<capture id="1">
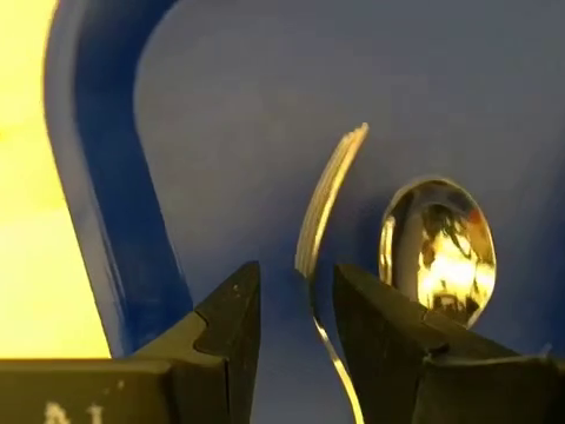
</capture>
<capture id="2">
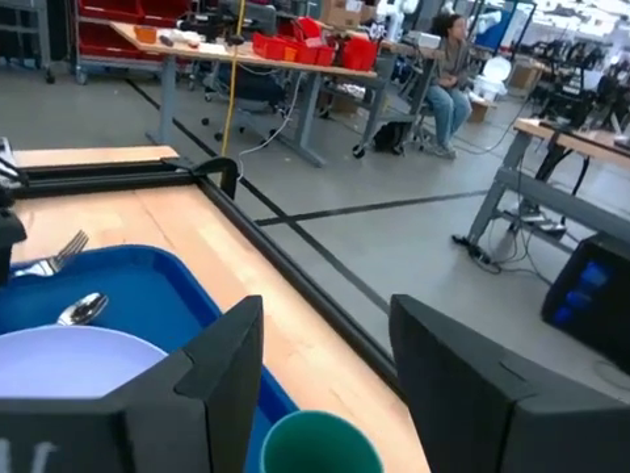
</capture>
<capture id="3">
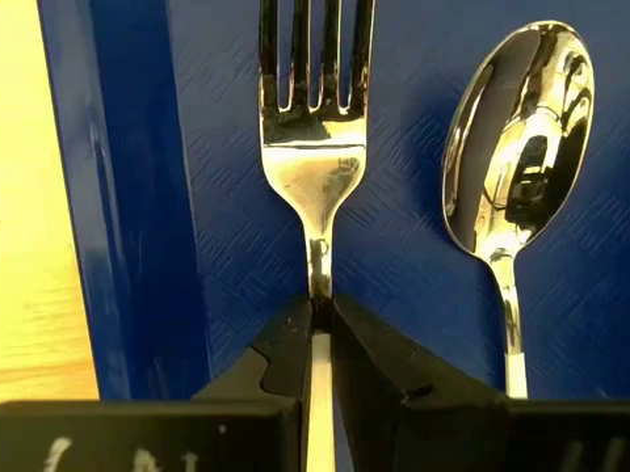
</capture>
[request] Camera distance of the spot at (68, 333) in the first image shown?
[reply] roughly 0.133 meters
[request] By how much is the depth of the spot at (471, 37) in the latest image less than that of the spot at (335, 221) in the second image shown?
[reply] 2.573 meters
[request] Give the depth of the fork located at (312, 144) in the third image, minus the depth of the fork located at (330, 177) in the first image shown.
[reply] -0.028 meters
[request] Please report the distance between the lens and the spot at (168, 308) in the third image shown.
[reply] roughly 0.101 meters
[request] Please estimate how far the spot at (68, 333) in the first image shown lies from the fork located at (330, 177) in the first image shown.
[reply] roughly 0.109 meters
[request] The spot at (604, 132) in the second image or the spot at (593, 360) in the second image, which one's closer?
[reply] the spot at (593, 360) in the second image
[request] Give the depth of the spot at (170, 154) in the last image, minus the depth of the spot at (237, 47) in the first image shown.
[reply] -0.030 meters
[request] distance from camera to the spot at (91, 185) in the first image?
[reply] roughly 0.116 meters
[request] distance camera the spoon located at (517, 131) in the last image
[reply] roughly 0.099 meters
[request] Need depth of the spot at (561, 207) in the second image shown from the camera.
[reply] roughly 2.405 meters
